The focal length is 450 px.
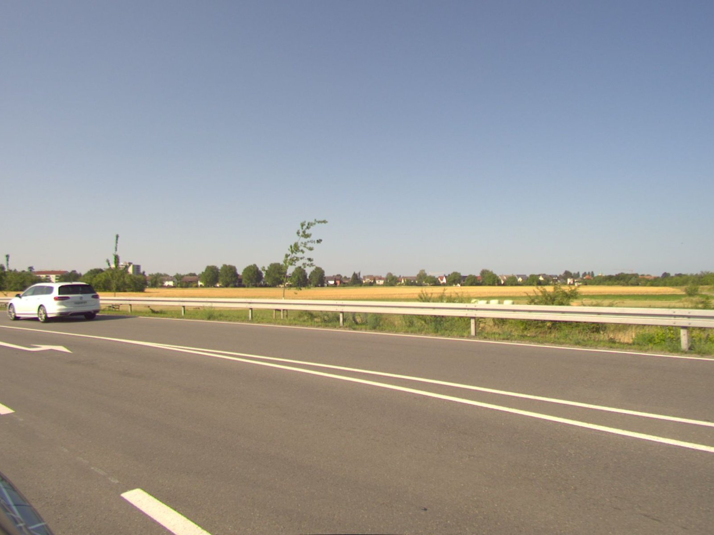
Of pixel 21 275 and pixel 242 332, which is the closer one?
pixel 242 332

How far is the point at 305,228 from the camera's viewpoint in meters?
20.4

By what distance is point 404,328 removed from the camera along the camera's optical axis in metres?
12.7

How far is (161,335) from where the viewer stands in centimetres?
1205

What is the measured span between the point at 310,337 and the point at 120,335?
18.8 feet

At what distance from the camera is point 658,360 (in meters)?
7.30

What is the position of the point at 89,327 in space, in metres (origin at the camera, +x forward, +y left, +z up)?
(14.75, 8.91, -1.94)

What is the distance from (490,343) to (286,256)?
12.7 m

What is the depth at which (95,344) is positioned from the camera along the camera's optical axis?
10512 mm

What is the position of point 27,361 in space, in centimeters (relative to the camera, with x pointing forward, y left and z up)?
(839, 623, -173)

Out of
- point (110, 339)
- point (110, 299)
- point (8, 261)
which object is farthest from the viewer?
point (8, 261)

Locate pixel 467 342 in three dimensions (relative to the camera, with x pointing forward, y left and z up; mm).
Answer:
(9514, -2345, -1558)

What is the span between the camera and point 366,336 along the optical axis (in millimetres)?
10918

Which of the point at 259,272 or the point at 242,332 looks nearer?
the point at 242,332

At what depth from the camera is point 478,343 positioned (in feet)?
30.9

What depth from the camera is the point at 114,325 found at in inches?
592

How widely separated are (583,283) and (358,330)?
16.9m

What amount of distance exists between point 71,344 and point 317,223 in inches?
458

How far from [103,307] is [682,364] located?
16892mm

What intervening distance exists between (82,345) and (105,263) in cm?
2019

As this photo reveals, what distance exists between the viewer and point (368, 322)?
13.0 metres

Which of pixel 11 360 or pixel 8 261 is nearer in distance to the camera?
pixel 11 360

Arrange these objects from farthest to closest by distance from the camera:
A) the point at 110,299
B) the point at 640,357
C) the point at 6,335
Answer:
the point at 110,299, the point at 6,335, the point at 640,357
